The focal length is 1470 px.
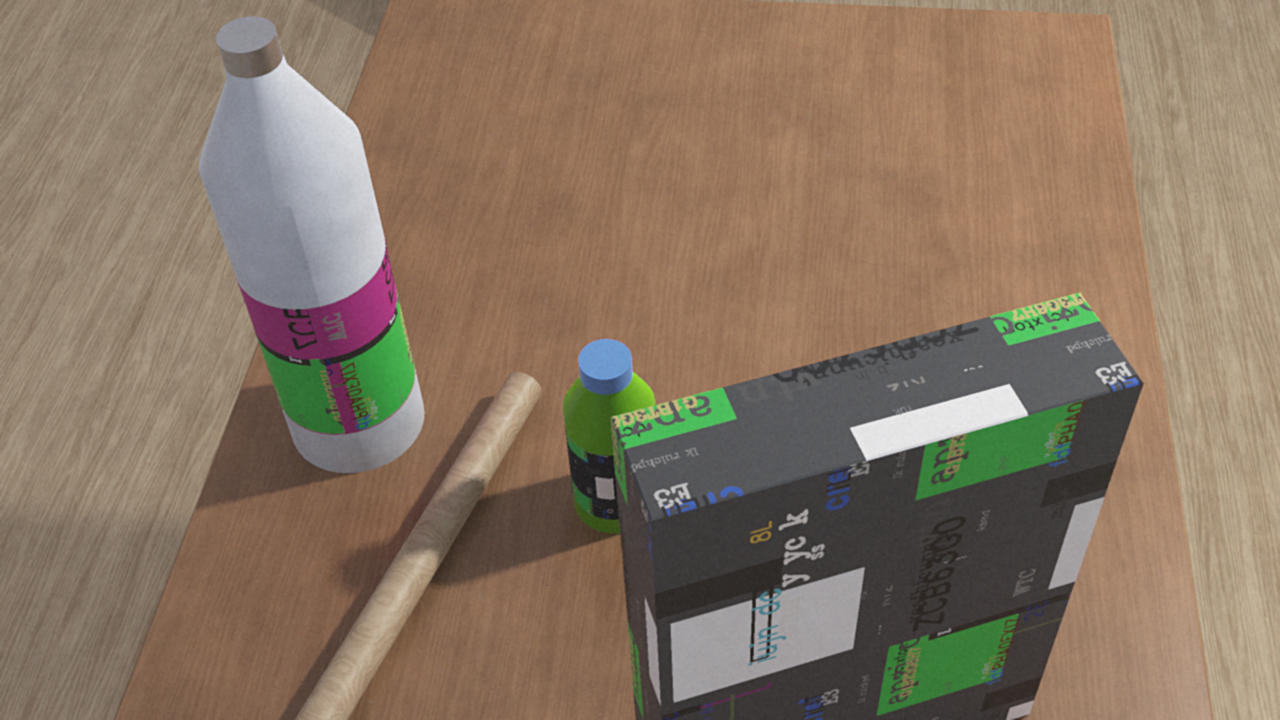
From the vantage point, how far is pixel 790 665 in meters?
0.69

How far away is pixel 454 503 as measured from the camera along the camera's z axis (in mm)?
899

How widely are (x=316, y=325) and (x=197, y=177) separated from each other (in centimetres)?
184.9

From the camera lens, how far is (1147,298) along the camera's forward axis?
3.350ft

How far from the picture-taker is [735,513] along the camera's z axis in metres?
0.58

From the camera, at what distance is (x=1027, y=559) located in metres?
0.68

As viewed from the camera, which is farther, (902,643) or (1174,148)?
(1174,148)

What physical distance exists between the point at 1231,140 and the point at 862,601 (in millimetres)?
2138

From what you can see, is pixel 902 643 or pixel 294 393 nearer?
pixel 902 643

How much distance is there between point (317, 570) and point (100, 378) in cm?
151.5

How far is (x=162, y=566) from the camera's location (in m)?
2.04

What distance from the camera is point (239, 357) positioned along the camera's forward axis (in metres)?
2.29

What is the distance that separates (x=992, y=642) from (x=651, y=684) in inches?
6.99

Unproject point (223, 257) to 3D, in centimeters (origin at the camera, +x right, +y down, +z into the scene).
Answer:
(-68.9, -17.0, 243.6)

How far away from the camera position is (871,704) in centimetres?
74.8

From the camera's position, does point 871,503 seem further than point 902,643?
No

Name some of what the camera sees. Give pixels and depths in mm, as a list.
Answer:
- box [871,524]: 619 mm

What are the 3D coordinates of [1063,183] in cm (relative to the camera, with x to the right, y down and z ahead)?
(31.6, -13.2, 110.0)
